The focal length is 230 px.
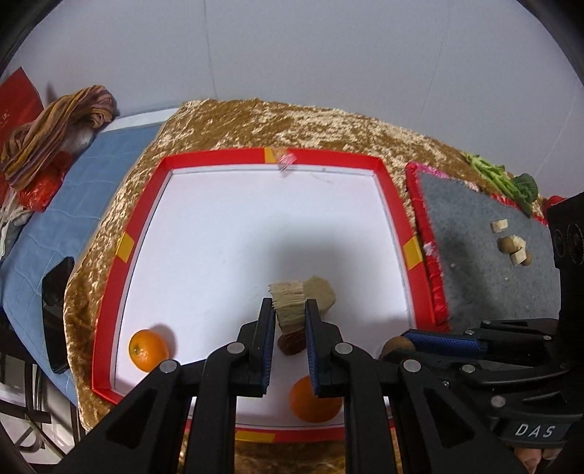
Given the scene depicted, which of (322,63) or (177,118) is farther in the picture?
(177,118)

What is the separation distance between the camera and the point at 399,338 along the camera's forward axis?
119 mm

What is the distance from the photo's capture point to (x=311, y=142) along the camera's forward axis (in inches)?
10.90

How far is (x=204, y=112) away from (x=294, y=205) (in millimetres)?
254

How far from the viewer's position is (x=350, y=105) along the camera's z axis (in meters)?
0.322

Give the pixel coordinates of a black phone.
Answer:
(57, 310)

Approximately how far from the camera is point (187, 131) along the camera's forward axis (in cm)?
28.9

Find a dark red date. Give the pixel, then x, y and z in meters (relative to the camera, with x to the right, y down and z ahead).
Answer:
[292,345], at (0.002, 0.065, 0.140)

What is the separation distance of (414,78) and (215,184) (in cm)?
35.4

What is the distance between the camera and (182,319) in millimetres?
159

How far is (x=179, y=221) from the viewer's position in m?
0.209

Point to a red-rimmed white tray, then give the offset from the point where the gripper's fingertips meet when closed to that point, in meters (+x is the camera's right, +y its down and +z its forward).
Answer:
[391, 204], offset (0.105, -0.078, 0.083)

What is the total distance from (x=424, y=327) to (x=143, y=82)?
0.590m

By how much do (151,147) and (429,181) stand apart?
40.4 cm

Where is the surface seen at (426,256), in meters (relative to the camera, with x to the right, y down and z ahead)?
(0.132, 0.009, 0.188)

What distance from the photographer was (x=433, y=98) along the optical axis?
26.7cm

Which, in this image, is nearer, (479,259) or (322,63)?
(479,259)

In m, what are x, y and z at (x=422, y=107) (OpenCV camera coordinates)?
(0.232, -0.245, 0.288)

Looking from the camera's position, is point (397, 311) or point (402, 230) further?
point (402, 230)

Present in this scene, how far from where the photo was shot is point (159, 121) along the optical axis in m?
0.315

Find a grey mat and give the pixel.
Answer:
(475,237)
